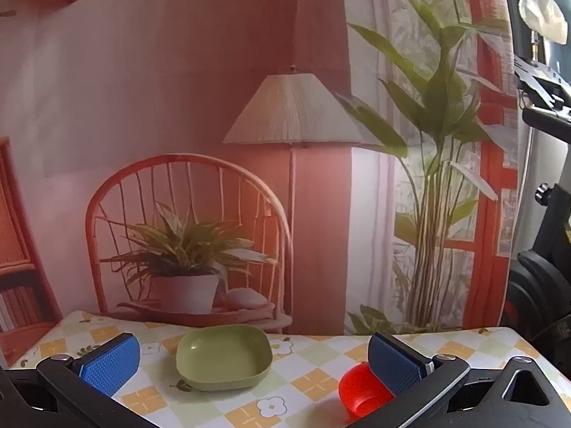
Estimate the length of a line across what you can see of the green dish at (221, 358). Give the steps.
Physical size ~ 15.0 cm
Edge pixels: (176, 362), (271, 353)
Size in pixels = sqrt((271 - 176)**2 + (362 - 353)**2) = 95 px
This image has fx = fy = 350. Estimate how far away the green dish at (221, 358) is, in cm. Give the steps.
Depth = focal length * physical size / size in pixels = 350 * 15.0 / 95 = 55.3 cm
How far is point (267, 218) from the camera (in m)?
0.657
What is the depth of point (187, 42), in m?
0.522
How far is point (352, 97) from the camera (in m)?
0.564
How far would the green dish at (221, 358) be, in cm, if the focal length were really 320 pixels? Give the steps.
Depth = focal length * physical size / size in pixels = 320 * 15.0 / 95 = 50.5 cm
